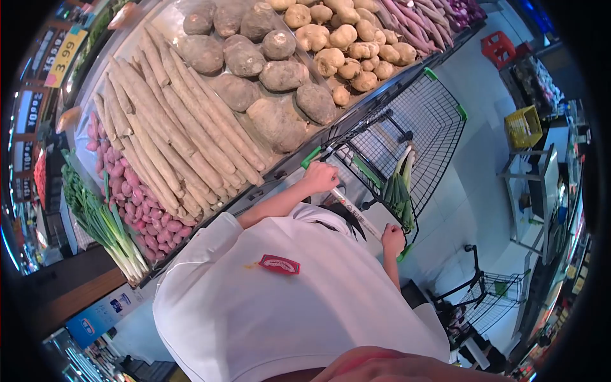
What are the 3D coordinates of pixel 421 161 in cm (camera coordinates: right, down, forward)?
(73.0, -15.9, 99.6)

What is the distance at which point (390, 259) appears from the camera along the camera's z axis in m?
0.573

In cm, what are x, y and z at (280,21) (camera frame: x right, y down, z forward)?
(-5.6, -52.9, 44.9)

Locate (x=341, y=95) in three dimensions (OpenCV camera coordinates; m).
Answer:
(0.145, -0.318, 0.607)

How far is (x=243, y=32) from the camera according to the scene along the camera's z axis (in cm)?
45.3

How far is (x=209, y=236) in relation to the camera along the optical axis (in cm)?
28.2

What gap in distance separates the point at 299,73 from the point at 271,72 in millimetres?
87

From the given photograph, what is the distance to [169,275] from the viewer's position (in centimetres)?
18.4

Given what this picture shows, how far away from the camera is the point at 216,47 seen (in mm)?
439

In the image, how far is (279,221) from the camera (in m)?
0.415

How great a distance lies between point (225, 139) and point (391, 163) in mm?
993

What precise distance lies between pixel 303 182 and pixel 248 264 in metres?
0.371

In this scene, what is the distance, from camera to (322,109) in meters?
0.591

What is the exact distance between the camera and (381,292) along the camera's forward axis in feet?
0.882

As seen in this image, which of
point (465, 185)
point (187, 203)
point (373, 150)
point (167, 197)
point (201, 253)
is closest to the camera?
point (201, 253)

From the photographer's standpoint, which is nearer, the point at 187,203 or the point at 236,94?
the point at 236,94

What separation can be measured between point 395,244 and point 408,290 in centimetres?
167.3

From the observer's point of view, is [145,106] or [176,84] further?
[176,84]

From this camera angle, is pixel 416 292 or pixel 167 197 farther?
pixel 416 292

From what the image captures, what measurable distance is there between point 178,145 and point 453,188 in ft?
7.222

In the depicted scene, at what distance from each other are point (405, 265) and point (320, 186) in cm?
158.5

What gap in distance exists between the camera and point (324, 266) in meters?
0.303

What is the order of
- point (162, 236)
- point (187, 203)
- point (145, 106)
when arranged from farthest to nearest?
point (162, 236), point (187, 203), point (145, 106)
